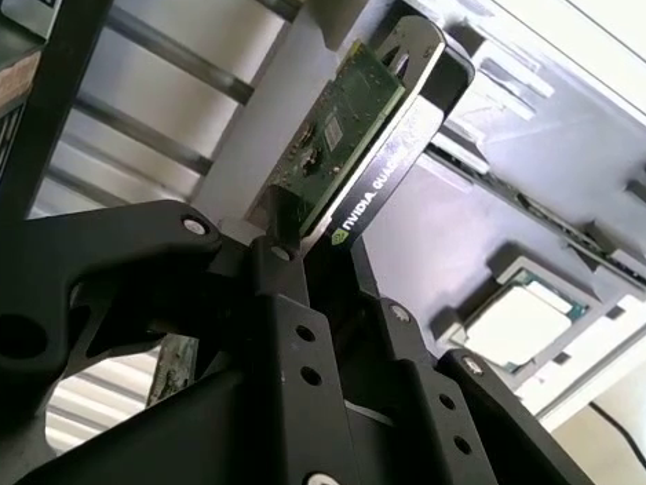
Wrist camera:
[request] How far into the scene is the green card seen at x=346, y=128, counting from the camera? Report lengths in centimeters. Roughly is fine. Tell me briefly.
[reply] 14 centimeters or so.
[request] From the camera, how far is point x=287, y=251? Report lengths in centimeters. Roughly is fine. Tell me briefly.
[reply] Looks like 12 centimeters.
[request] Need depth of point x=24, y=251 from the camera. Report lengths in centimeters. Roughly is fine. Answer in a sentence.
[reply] Its depth is about 8 centimeters.
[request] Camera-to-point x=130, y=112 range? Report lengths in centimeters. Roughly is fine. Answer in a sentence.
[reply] The camera is 23 centimeters from point x=130, y=112.
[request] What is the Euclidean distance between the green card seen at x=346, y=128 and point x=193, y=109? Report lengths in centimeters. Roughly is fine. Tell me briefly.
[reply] Around 12 centimeters, point to point.
